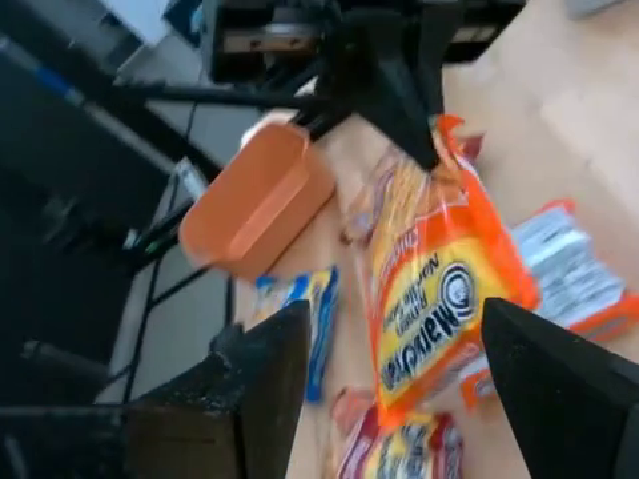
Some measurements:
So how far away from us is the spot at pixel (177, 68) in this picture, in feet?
15.6
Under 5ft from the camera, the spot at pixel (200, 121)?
No
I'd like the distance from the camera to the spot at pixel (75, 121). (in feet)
9.9
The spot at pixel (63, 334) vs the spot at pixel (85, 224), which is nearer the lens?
spot at pixel (85, 224)
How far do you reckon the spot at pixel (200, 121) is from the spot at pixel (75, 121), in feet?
3.3
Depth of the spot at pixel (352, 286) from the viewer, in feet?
1.5
